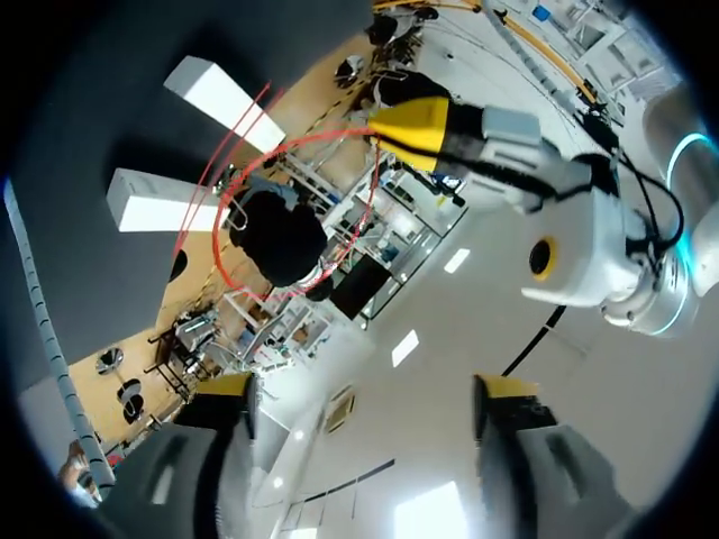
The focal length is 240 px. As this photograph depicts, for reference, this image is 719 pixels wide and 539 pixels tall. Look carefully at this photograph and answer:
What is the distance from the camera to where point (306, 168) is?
192.3 centimetres

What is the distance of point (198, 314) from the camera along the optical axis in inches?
90.41

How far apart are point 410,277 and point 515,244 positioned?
3782mm

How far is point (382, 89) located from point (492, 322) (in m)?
2.43

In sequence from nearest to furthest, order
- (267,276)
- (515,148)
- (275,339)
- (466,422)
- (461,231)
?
(515,148) → (267,276) → (466,422) → (275,339) → (461,231)

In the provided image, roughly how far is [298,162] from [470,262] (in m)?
3.40

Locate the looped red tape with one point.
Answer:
(303, 139)

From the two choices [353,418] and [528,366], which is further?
[353,418]

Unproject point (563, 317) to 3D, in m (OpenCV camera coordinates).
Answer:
(1.566, 0.337, 1.371)

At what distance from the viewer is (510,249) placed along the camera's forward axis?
2.96 meters

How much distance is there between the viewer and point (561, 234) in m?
0.10

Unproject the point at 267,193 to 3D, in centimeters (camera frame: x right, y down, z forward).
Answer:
(-58.0, -48.1, 126.4)

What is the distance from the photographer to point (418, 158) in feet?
0.45

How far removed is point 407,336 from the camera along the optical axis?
13.416 ft

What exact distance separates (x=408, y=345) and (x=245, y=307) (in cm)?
294.1

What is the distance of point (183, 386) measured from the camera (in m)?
2.01

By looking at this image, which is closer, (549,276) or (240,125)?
(549,276)

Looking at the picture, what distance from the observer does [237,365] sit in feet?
8.00
